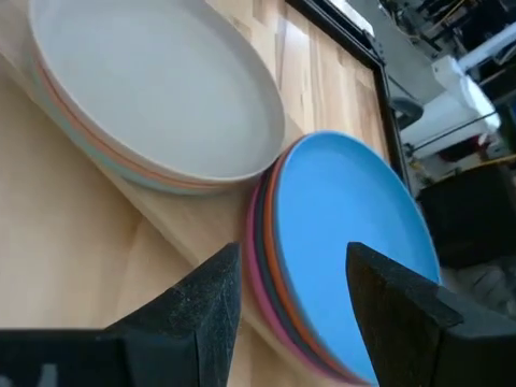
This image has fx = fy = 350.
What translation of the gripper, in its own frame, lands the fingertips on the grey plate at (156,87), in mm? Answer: left 92, up 40, forward 173
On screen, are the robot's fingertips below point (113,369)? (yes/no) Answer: no
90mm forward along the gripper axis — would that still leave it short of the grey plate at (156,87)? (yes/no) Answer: yes
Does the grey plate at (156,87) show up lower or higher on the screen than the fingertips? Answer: higher
